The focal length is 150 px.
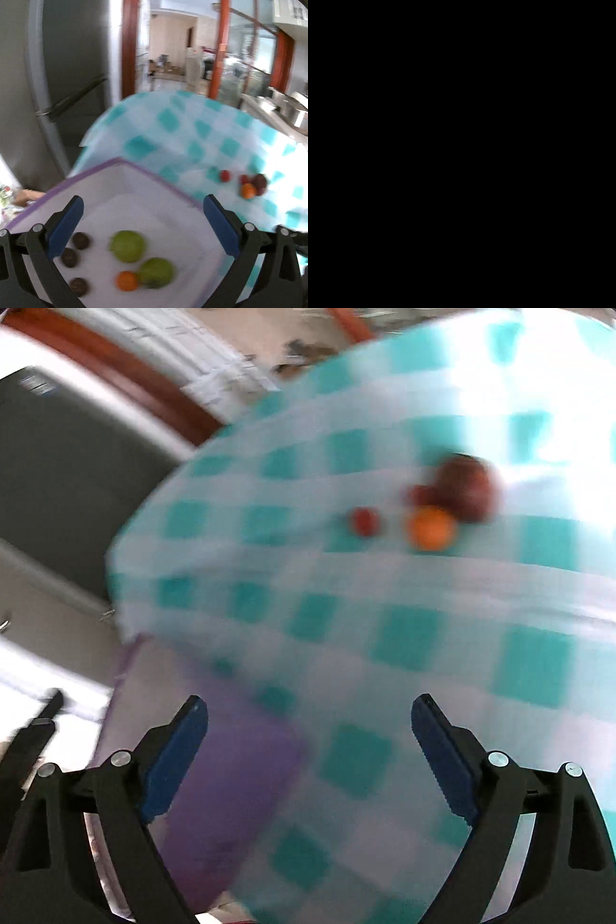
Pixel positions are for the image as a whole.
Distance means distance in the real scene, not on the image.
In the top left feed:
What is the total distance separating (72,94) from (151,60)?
4.90 metres

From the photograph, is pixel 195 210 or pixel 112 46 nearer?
pixel 195 210

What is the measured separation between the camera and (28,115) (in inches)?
15.49

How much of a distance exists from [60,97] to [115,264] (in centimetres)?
55.6

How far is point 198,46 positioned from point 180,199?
16.762ft

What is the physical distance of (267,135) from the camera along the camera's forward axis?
1.255ft

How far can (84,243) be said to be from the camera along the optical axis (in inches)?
8.43

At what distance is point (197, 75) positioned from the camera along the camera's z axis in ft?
6.33

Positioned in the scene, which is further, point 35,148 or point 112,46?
point 112,46

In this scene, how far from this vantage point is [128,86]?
1103 millimetres

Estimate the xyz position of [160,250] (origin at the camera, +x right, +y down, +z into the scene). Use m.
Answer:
(0.017, 0.190, 0.243)

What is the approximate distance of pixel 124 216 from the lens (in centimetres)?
29.4

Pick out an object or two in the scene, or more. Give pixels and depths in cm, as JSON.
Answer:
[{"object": "dark red fruit", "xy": [260, 182], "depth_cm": 34.1}, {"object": "teal-checked tablecloth", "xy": [192, 133], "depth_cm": 40.8}, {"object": "grey refrigerator", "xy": [50, 83], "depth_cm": 35.5}]

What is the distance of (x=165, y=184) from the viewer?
9.37 inches

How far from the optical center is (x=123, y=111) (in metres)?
0.29

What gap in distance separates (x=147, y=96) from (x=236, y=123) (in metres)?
0.30

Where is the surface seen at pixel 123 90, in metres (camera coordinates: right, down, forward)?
(-0.244, -0.529, 1.104)

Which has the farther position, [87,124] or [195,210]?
[87,124]
